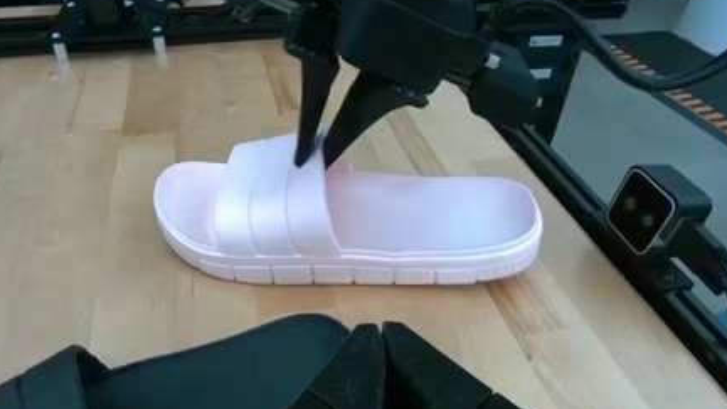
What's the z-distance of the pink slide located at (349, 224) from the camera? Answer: 13.4 inches
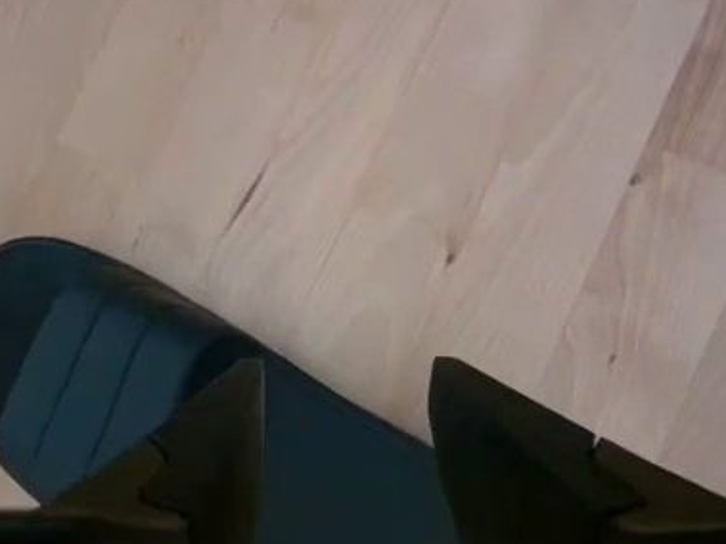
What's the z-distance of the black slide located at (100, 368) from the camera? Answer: 8.2 inches
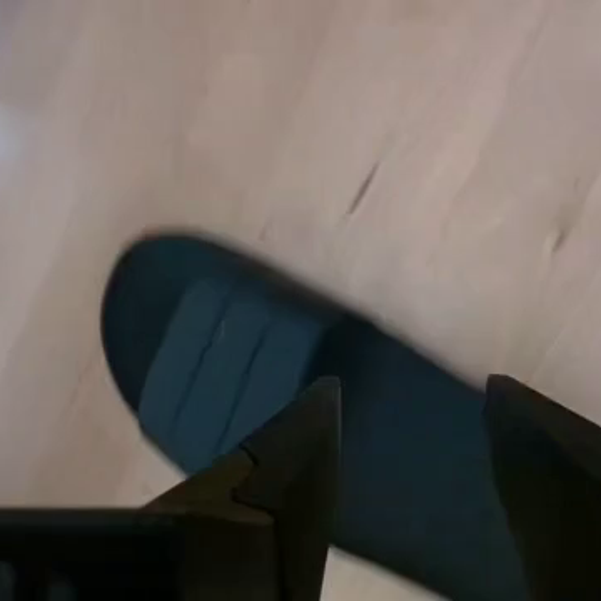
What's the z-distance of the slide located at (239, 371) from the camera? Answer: 7.5 inches
